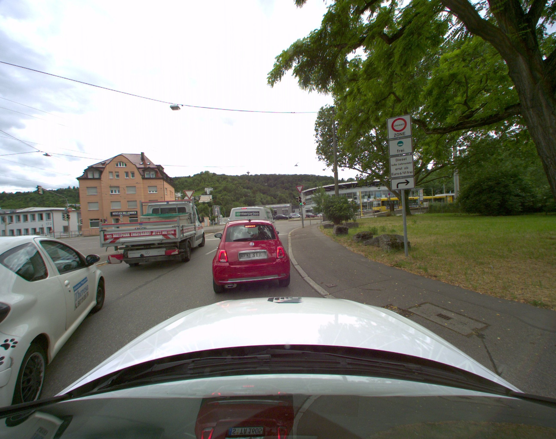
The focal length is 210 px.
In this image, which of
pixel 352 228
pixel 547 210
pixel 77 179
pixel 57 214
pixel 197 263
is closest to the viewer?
pixel 197 263

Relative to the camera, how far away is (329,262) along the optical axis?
618 centimetres

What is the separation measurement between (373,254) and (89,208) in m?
56.6

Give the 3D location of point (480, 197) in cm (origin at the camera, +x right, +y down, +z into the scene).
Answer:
(1855, -188, 1941)

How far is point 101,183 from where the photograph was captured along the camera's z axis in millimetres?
43611

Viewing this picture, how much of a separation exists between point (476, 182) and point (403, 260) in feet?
74.4

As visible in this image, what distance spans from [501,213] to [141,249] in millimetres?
26861

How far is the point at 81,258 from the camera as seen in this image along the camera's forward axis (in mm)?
3223

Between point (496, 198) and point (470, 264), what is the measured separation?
65.2ft

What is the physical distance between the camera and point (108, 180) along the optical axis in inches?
1732

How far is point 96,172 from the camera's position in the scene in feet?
143

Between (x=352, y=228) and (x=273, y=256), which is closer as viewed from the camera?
(x=273, y=256)

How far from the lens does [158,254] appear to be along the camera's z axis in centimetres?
651

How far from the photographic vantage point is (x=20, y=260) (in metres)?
1.90

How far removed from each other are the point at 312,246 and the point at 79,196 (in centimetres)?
5463

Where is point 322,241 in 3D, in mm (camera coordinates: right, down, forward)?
(1938, 1106, 9991)

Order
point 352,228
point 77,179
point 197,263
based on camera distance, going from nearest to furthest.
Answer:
1. point 197,263
2. point 352,228
3. point 77,179

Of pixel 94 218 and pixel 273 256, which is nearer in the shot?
pixel 273 256

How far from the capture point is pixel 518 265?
14.1 feet

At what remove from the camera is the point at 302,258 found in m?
6.95

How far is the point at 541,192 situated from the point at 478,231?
14.5m

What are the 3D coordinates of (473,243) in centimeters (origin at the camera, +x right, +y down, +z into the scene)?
(601, 79, 652)

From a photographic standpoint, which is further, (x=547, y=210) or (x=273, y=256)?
(x=547, y=210)
